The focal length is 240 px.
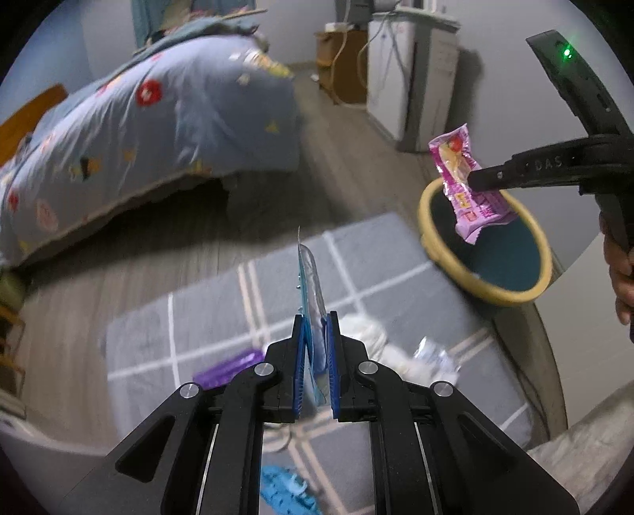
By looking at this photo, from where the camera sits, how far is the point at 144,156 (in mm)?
465

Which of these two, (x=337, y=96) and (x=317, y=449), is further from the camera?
(x=337, y=96)

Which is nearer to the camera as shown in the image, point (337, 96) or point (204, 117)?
point (204, 117)

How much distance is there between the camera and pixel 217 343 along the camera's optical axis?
27.0cm

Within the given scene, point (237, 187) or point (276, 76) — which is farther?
point (237, 187)

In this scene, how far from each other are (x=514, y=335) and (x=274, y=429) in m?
0.572

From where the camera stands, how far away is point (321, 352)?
4.27 inches

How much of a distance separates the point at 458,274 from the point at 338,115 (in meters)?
1.217

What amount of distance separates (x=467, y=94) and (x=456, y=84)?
0.083 meters

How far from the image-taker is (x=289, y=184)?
800 millimetres

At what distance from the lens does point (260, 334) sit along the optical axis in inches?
10.87

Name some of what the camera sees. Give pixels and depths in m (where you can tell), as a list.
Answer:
- blue scrap [284,491]
- blue quilt [139,130]: 0.417 m
- grey rug [197,317]: 0.289 m
- blue blister pack [310,281]
- purple spray bottle [226,370]: 0.223 m
- bin [511,292]: 0.242 m

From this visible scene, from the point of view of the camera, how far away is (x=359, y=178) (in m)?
0.809

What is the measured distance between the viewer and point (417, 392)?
2.62 inches

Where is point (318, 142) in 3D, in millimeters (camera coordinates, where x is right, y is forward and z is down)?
(4, 973, -517)

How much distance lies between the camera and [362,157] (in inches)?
35.08

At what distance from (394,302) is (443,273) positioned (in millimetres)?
84

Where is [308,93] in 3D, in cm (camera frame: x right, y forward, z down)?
(-6.3, 147.5, -122.6)
